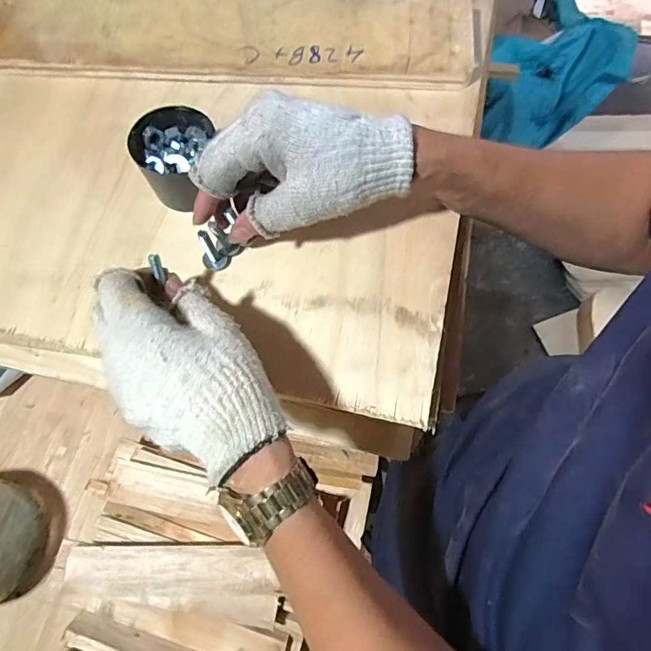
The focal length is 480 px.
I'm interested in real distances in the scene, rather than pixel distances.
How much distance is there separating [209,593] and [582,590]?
14.97 inches

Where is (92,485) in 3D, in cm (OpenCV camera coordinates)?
(-26.9, 18.4, 54.9)

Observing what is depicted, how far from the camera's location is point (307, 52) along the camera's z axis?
16.06 inches

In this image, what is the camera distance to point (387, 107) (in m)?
0.42

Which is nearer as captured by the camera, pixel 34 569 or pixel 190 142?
pixel 190 142

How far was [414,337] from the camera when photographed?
340 millimetres

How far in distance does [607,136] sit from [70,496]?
1797 mm

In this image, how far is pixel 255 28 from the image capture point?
41.9 centimetres

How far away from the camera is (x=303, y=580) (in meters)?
0.25

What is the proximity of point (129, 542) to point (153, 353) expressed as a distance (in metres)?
0.37

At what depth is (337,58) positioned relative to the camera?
1.324 ft

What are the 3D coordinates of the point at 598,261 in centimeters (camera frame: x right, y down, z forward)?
(22.3, -5.3, 39.0)

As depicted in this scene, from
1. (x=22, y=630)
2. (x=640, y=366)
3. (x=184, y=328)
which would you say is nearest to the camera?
(x=640, y=366)

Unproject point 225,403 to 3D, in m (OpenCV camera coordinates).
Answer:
(-0.053, 0.041, 0.252)

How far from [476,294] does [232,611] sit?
45.40 inches

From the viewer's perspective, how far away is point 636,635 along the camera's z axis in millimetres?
202

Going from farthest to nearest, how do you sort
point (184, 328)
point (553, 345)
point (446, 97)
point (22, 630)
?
point (553, 345) → point (22, 630) → point (446, 97) → point (184, 328)

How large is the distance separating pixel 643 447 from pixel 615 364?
0.07 metres

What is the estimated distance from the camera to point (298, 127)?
286mm

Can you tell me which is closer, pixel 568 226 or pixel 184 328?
pixel 184 328

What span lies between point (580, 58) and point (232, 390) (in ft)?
3.87

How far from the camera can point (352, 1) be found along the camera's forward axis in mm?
423

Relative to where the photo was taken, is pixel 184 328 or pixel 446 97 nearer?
pixel 184 328
